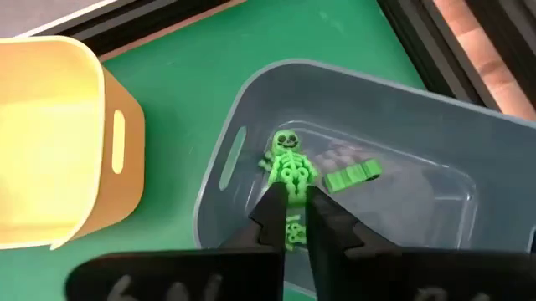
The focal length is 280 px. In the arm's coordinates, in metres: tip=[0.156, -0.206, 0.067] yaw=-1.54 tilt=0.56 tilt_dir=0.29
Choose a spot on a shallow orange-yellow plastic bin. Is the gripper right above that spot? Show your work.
Shallow orange-yellow plastic bin: pixel (73, 124)
Where the gripper would land: (303, 198)
Offset right in the image ≈ -0.160 m
Offset up in the image ≈ 0.052 m
Image right, in the arm's axes = (cos(yaw), sin(yaw)) = (cos(-1.54), sin(-1.54)) = (0.031, -1.000)
Image up, in the arm's axes = (-sin(yaw), cos(yaw)) = (1.000, 0.031)
Move = offset right × image right + offset up × image up = -0.160 × (0.031, -1.000) + 0.052 × (1.000, 0.031) = (0.047, 0.162) m
New position = tip + move = (0.156, -0.206) + (0.047, 0.162) = (0.203, -0.044) m
Distance to move = √(0.047² + 0.162²) = 0.169 m
Lined up (within 0.02 m)? 0.169 ≥ 0.02, so no
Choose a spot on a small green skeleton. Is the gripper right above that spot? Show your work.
Small green skeleton: pixel (291, 176)
Where the gripper would land: (303, 198)
Offset right in the image ≈ -0.003 m
Offset up in the image ≈ 0.010 m
Image right, in the arm's axes = (cos(yaw), sin(yaw)) = (cos(-1.54), sin(-1.54)) = (0.031, -1.000)
Image up, in the arm's axes = (-sin(yaw), cos(yaw)) = (1.000, 0.031)
Move = offset right × image right + offset up × image up = -0.003 × (0.031, -1.000) + 0.010 × (1.000, 0.031) = (0.010, 0.003) m
New position = tip + move = (0.156, -0.206) + (0.010, 0.003) = (0.166, -0.203) m
Distance to move = √(0.010² + 0.003²) = 0.010 m
Lined up (within 0.02 m)? 0.010 < 0.02, so yes
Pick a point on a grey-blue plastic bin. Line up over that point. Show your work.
Grey-blue plastic bin: pixel (449, 199)
Where the gripper would land: (303, 198)
Offset right in the image ≈ 0.093 m
Offset up in the image ≈ -0.001 m
Image right, in the arm's axes = (cos(yaw), sin(yaw)) = (cos(-1.54), sin(-1.54)) = (0.031, -1.000)
Image up, in the arm's axes = (-sin(yaw), cos(yaw)) = (1.000, 0.031)
Move = offset right × image right + offset up × image up = 0.093 × (0.031, -1.000) + (-0.001) × (1.000, 0.031) = (0.002, -0.093) m
New position = tip + move = (0.156, -0.206) + (0.002, -0.093) = (0.158, -0.299) m
Distance to move = √(0.002² + (-0.093)²) = 0.093 m
Lined up before the move (within 0.02 m)? 0.093 ≥ 0.02, so no
